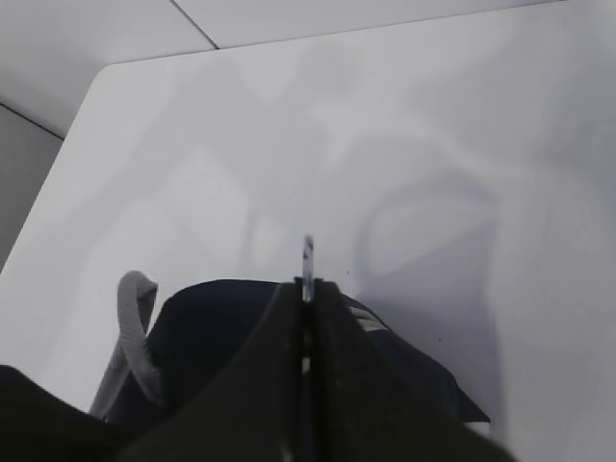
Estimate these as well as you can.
Tell me: the surface at 5,57 or the surface at 584,217, which is nearer the camera? -> the surface at 584,217
Tell me: the surface at 80,202 or the surface at 501,323, which is nearer the camera? -> the surface at 501,323
Tell me: the surface at 161,96 or the surface at 526,418, which is nearer the camera? -> the surface at 526,418
Give the depth of the surface at 243,163 relative to the camera. Report lengths in inches. No need to be exact. Don't use digits. -> twenty inches
